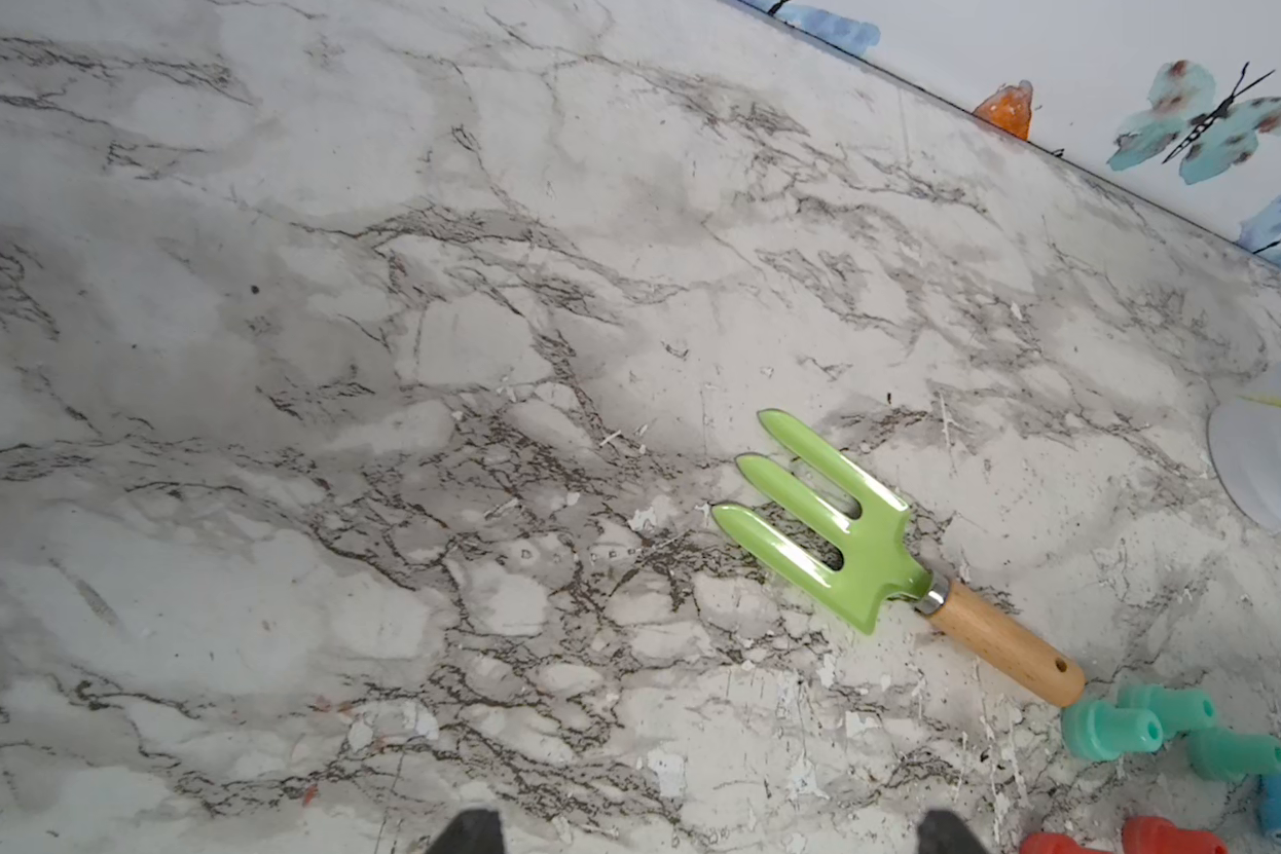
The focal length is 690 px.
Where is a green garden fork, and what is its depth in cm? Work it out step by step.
Position in the image: (879, 571)
Edges: (738, 458), (1056, 705)
Apparent size = sqrt((1056 - 738)^2 + (705 - 458)^2) = 403 px
Physical size: about 18.6 cm
Distance = focal length * physical size / apparent size = 690 * 18.6 / 403 = 31.8 cm
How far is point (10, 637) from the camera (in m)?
0.19
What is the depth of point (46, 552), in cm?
20.1
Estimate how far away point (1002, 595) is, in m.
0.36
